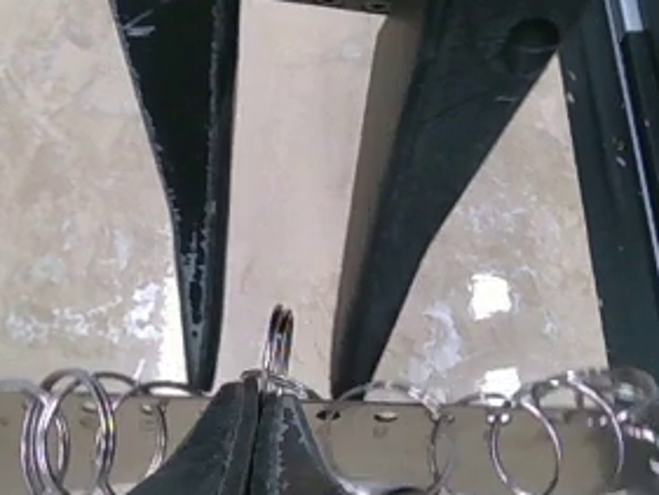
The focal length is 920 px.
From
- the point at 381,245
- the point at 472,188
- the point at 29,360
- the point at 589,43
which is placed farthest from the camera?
the point at 589,43

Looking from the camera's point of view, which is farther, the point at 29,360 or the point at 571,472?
the point at 29,360

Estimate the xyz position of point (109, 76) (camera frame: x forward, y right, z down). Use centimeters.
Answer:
(50.6, -12.3, -9.5)

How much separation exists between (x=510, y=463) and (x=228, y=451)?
0.067m

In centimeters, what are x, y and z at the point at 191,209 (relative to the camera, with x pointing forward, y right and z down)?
(14.3, -2.2, -0.6)

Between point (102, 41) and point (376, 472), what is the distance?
1.350ft

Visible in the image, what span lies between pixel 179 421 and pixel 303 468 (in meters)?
0.052

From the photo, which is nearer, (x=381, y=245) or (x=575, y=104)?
(x=381, y=245)

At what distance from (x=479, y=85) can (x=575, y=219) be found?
1.203ft

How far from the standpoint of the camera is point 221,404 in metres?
0.133

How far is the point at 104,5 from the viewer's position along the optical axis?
0.526m

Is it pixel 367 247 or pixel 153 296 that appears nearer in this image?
pixel 367 247

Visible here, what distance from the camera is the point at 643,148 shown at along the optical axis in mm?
499

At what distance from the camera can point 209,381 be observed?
0.540 ft

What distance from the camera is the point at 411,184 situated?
0.140 m

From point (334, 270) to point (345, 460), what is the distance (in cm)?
30.2

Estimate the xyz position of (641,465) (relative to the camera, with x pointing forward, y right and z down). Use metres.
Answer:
(0.162, 0.055, 0.039)

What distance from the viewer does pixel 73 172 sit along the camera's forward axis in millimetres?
480

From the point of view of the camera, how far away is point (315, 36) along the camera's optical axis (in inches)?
20.55

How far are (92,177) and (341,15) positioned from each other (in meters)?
0.171

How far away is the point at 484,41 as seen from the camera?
123 millimetres

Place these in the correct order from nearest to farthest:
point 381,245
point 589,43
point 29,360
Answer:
point 381,245 → point 29,360 → point 589,43

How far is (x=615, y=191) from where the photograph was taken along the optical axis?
1.600 ft
